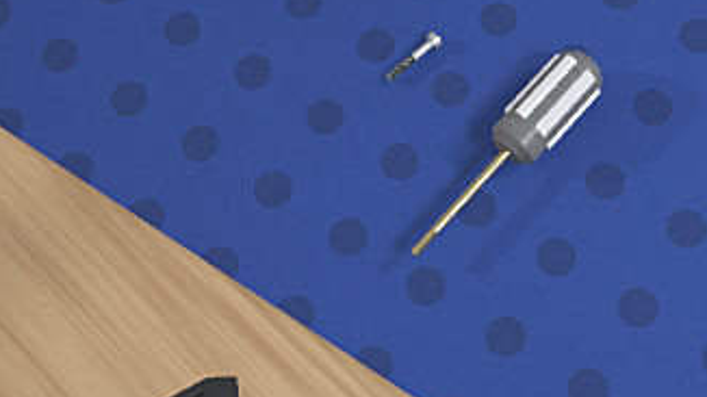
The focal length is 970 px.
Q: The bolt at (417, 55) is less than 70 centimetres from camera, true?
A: Yep.
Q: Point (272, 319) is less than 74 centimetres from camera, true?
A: Yep.
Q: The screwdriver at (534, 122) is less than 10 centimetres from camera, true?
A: Nope.
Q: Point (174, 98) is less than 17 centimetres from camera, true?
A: Nope.
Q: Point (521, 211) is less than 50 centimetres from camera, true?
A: Yep.
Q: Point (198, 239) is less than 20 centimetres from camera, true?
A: Nope.
